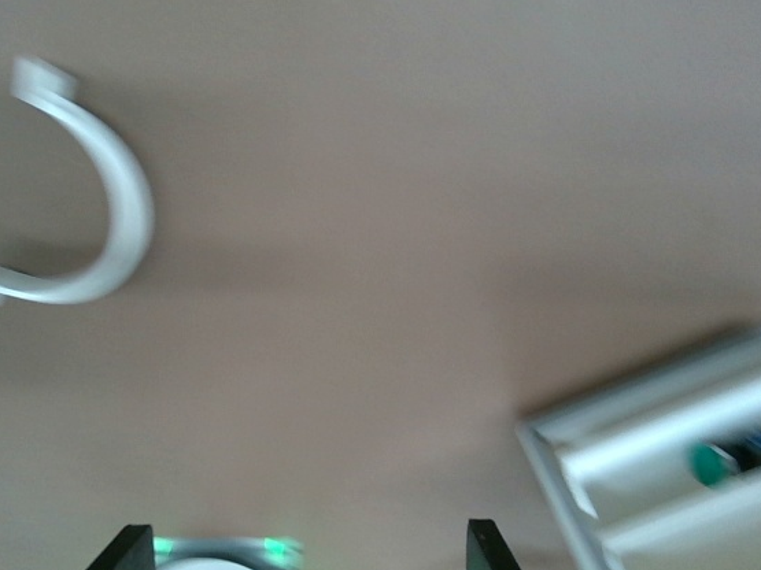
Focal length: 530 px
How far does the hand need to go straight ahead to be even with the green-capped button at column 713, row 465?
About 28.1 cm

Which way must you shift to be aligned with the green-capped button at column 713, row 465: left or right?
Right

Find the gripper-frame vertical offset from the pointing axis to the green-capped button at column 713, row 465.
Down by 7.5 cm

